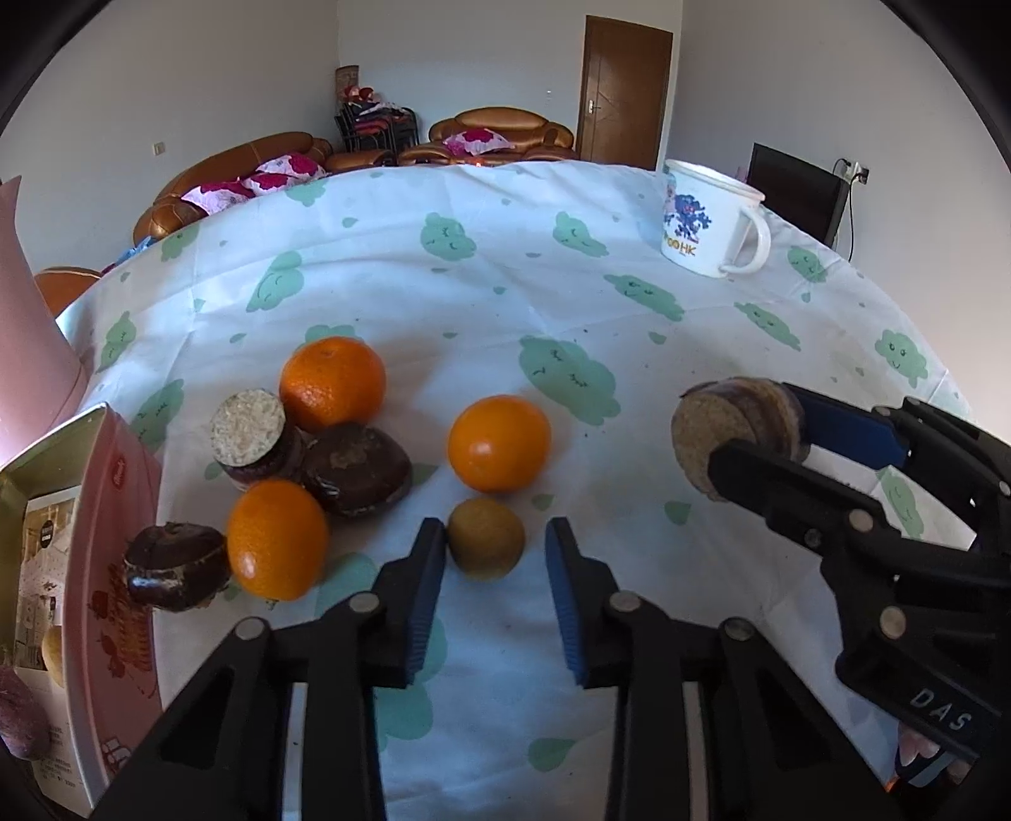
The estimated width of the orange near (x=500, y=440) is 37 mm.
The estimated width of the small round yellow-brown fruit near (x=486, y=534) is 23 mm.
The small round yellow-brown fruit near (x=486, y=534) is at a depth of 111 mm.
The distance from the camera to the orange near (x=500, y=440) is 129 mm.
